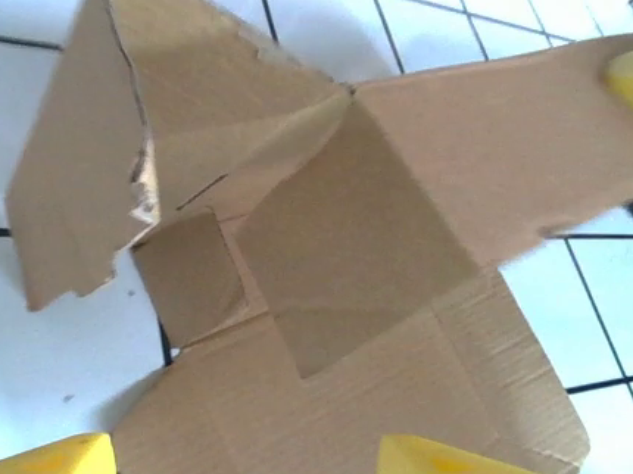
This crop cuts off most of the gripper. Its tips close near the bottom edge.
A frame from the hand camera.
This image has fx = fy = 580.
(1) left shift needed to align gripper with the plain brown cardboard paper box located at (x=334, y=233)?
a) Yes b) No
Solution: b)
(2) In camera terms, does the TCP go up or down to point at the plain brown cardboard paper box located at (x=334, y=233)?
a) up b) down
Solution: a)
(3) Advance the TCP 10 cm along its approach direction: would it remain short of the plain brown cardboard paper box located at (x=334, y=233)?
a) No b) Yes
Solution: a)
